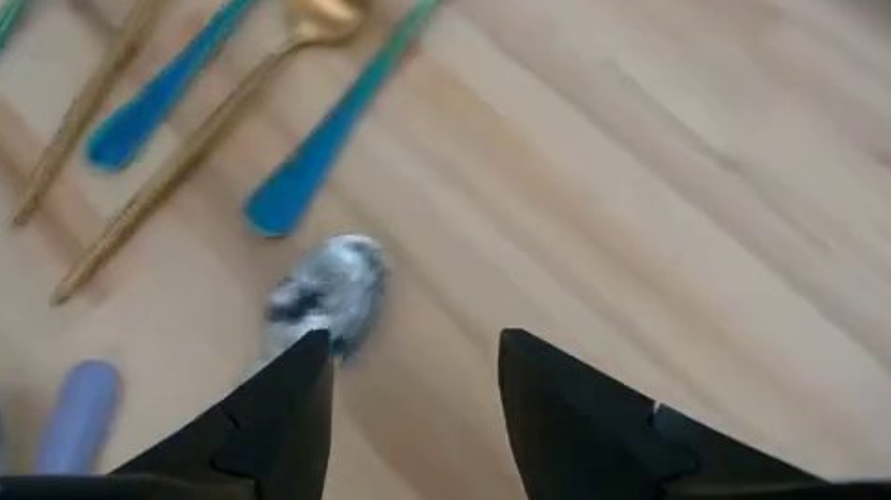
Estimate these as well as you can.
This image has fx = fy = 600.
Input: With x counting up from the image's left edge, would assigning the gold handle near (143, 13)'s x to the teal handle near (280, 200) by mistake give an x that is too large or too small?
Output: too small
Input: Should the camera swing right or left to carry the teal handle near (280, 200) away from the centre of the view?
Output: right
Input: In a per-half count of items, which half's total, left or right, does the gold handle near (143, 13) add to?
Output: left
